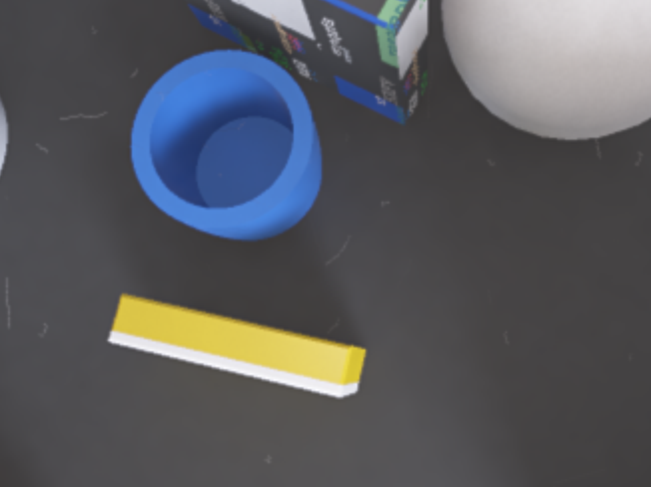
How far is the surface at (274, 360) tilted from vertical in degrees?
90 deg
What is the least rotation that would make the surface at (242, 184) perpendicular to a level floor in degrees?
90 deg
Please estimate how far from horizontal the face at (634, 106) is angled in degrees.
78 deg
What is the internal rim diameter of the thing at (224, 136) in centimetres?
3.7 cm
